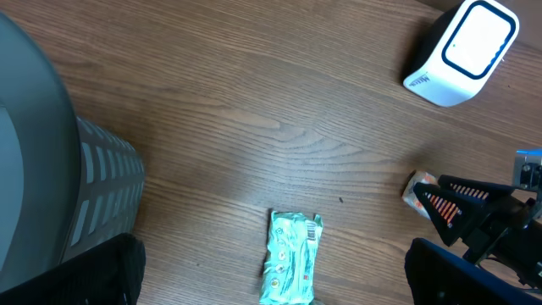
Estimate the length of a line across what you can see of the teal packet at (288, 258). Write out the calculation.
Real span ≈ 6.5 cm
Endpoints: (266, 256), (314, 262)
Span in pixels = √((314 − 266)² + (262 − 256)²) = 48 px
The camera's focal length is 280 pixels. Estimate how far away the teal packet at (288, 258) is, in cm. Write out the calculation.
Distance = focal length × real span ÷ span in pixels = 280 × 6.5 ÷ 48 = 37.9 cm
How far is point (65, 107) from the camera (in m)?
0.109
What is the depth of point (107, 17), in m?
0.366
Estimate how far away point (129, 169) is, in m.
0.269
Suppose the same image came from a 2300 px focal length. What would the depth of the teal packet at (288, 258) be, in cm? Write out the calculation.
Distance = focal length × real span ÷ span in pixels = 2300 × 6.5 ÷ 48 = 311.5 cm
